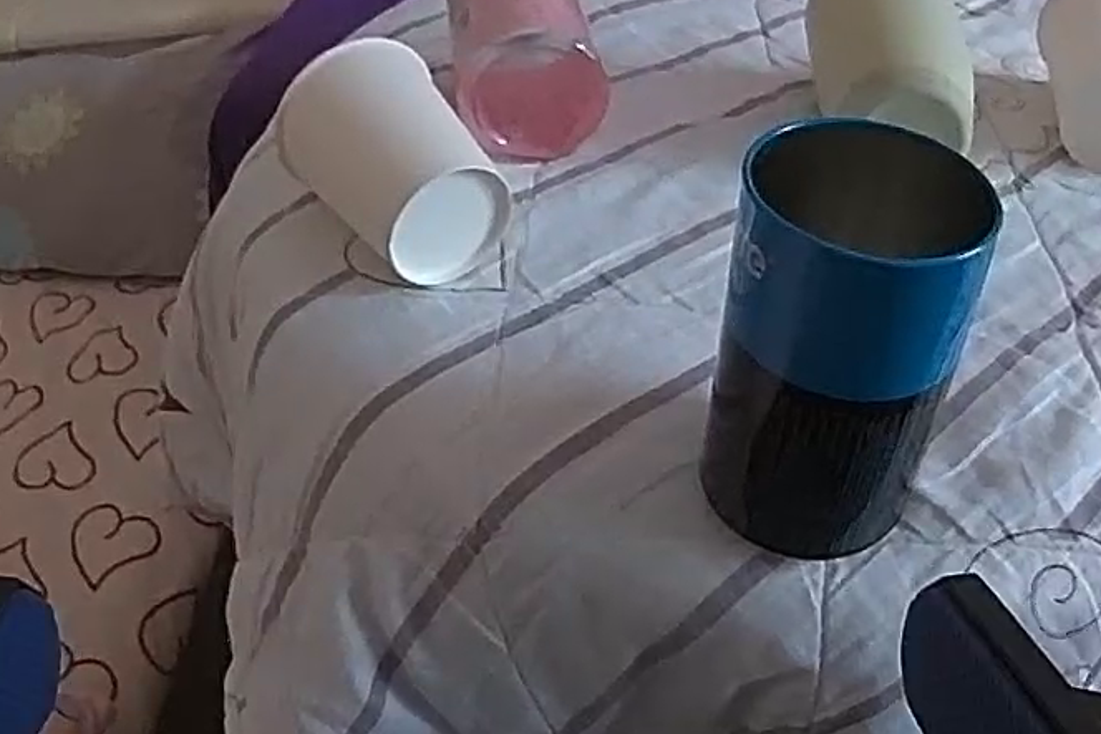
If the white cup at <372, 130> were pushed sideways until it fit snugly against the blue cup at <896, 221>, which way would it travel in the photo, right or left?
right

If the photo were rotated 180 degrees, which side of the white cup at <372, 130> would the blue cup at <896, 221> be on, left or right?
left

